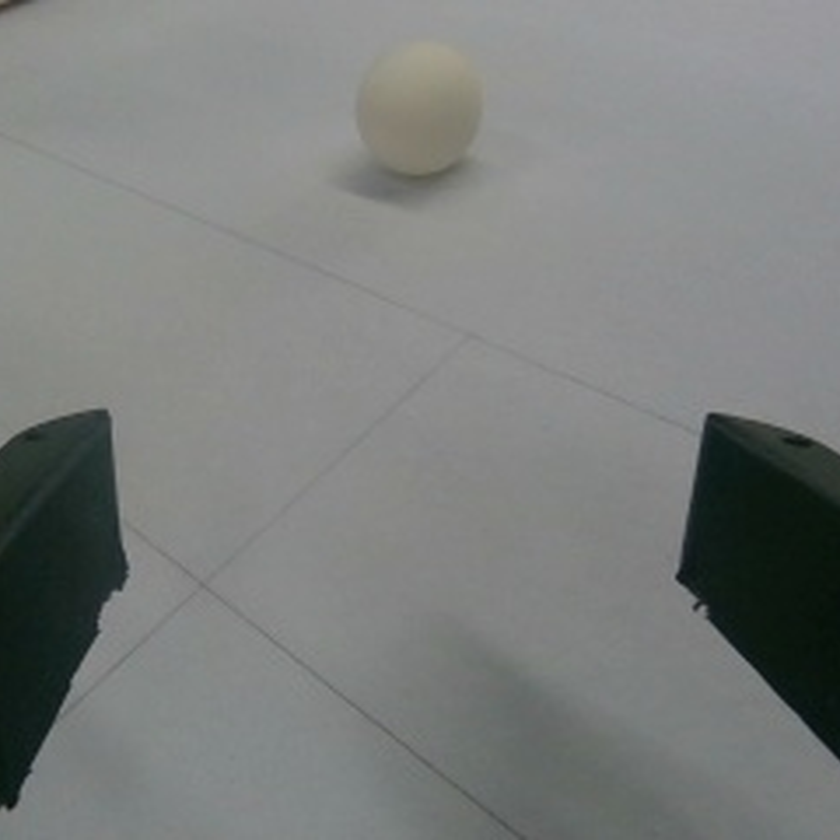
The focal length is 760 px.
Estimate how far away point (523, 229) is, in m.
0.225
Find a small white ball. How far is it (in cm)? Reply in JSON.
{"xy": [421, 85], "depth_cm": 22.3}
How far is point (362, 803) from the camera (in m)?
0.119
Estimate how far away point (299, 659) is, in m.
0.136
